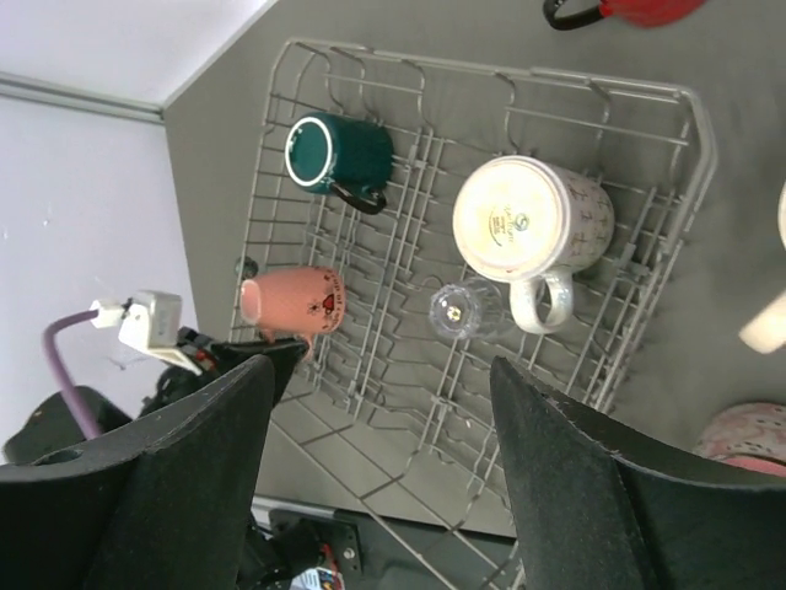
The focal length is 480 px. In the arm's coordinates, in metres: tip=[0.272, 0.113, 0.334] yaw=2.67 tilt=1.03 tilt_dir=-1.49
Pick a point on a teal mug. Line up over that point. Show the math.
Teal mug: at (337, 154)
Where the gripper would land: (639, 310)
Gap right in the image ≈ -0.262 m
Gap up in the image ≈ 0.146 m
Image right, in the arm's axes = (cos(yaw), sin(yaw)) = (cos(2.67), sin(2.67)) = (-0.891, 0.454)
Image up, in the arm's axes = (-sin(yaw), cos(yaw)) = (-0.454, -0.891)
Move = gap right × image right + gap up × image up = -0.262 × (-0.891, 0.454) + 0.146 × (-0.454, -0.891) = (0.167, -0.249) m
Target = tip + move = (0.272, 0.113) + (0.167, -0.249) = (0.439, -0.136) m
Length of the move = √(0.167² + (-0.249)²) = 0.300 m
Lined up before the move (within 0.02 m)? 0.300 ≥ 0.02, so no
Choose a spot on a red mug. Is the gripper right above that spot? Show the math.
Red mug: at (640, 17)
Where the gripper would land: (639, 310)
Gap right in the image ≈ -0.001 m
Gap up in the image ≈ 0.223 m
Image right, in the arm's axes = (cos(yaw), sin(yaw)) = (cos(2.67), sin(2.67)) = (-0.891, 0.454)
Image up, in the arm's axes = (-sin(yaw), cos(yaw)) = (-0.454, -0.891)
Move = gap right × image right + gap up × image up = -0.001 × (-0.891, 0.454) + 0.223 × (-0.454, -0.891) = (-0.100, -0.199) m
Target = tip + move = (0.272, 0.113) + (-0.100, -0.199) = (0.172, -0.086) m
Length of the move = √((-0.100)² + (-0.199)²) = 0.223 m
Lined up (within 0.02 m)? 0.223 ≥ 0.02, so no
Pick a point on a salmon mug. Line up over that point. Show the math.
Salmon mug: at (301, 300)
Where the gripper would land: (639, 310)
Gap right in the image ≈ -0.267 m
Gap up in the image ≈ 0.001 m
Image right, in the arm's axes = (cos(yaw), sin(yaw)) = (cos(2.67), sin(2.67)) = (-0.891, 0.454)
Image up, in the arm's axes = (-sin(yaw), cos(yaw)) = (-0.454, -0.891)
Move = gap right × image right + gap up × image up = -0.267 × (-0.891, 0.454) + 0.001 × (-0.454, -0.891) = (0.237, -0.122) m
Target = tip + move = (0.272, 0.113) + (0.237, -0.122) = (0.509, -0.009) m
Length of the move = √(0.237² + (-0.122)²) = 0.267 m
Lined up before the move (within 0.02 m)? 0.267 ≥ 0.02, so no
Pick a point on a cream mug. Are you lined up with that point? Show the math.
Cream mug: at (533, 221)
Where the gripper would land: (639, 310)
Gap right in the image ≈ -0.039 m
Gap up in the image ≈ 0.063 m
Image right, in the arm's axes = (cos(yaw), sin(yaw)) = (cos(2.67), sin(2.67)) = (-0.891, 0.454)
Image up, in the arm's axes = (-sin(yaw), cos(yaw)) = (-0.454, -0.891)
Move = gap right × image right + gap up × image up = -0.039 × (-0.891, 0.454) + 0.063 × (-0.454, -0.891) = (0.006, -0.074) m
Target = tip + move = (0.272, 0.113) + (0.006, -0.074) = (0.278, 0.039) m
Length of the move = √(0.006² + (-0.074)²) = 0.074 m
Lined up (within 0.02 m)? 0.074 ≥ 0.02, so no
